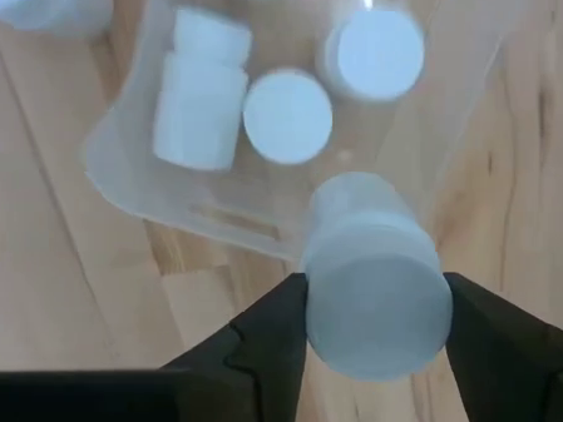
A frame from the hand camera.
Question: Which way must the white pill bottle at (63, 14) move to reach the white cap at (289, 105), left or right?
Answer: right

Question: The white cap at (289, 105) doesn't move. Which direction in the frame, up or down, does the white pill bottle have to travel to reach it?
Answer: down

